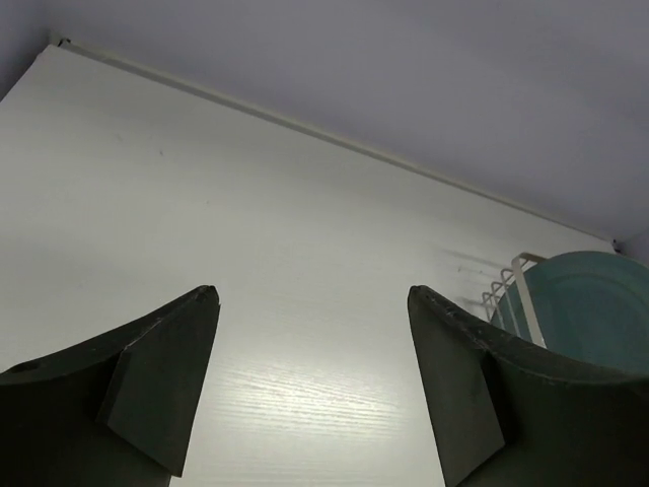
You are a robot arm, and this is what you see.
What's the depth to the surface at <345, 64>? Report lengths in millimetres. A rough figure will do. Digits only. 607
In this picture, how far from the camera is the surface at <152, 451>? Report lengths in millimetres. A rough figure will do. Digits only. 95
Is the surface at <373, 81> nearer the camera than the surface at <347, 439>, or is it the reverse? surface at <347, 439>
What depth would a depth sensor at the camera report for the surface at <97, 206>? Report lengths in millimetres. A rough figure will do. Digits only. 430
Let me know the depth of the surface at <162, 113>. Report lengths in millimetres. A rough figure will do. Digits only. 550
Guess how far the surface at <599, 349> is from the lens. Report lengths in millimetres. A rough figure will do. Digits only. 469
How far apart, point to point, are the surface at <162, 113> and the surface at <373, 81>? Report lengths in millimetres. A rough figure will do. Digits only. 323
